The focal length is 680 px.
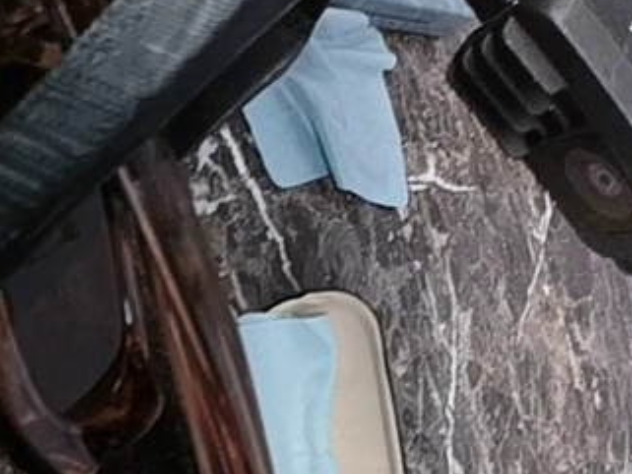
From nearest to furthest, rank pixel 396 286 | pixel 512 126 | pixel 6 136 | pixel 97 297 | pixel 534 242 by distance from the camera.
pixel 6 136 < pixel 97 297 < pixel 512 126 < pixel 396 286 < pixel 534 242

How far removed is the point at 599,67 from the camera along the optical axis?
91 mm

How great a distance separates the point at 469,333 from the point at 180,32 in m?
0.37

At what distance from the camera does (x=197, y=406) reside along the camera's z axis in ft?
0.27

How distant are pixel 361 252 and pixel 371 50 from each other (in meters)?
0.13

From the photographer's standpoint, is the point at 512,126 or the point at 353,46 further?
the point at 353,46

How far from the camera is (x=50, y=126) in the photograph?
0.06 meters

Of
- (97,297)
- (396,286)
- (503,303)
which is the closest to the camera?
(97,297)

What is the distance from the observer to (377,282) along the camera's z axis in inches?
14.37

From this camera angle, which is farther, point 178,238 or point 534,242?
point 534,242

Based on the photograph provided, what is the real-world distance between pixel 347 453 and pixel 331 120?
16.8cm

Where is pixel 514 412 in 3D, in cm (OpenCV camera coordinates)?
(13.4, 11.2, 42.4)

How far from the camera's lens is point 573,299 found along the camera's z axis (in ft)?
1.67

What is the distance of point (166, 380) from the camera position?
8.1cm

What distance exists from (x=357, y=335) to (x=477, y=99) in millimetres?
192

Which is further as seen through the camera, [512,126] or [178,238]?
[512,126]

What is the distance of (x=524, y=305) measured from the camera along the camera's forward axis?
458 mm

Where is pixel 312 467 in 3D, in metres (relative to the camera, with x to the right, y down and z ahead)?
(0.000, 0.101, 0.287)

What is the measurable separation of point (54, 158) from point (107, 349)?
2.9 cm

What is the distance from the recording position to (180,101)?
2.59 inches

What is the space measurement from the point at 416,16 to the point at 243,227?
0.652 feet

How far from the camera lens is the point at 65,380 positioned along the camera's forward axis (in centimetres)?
7.7

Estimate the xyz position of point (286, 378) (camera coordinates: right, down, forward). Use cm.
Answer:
(-1.2, 6.1, 28.7)
